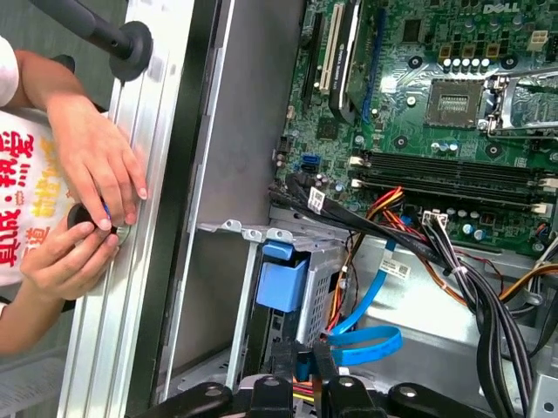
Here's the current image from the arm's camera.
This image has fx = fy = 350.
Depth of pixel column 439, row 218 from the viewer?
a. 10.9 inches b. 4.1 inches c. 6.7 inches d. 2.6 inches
a.
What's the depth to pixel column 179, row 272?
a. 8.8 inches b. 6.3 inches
a.
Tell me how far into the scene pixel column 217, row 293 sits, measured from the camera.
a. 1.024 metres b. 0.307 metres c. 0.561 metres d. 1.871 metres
b.
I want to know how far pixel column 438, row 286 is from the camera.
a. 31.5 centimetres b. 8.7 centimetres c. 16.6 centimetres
a.
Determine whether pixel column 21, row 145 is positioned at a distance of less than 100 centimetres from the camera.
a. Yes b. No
a.
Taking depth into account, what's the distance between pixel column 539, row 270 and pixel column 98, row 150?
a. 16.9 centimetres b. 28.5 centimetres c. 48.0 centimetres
c.
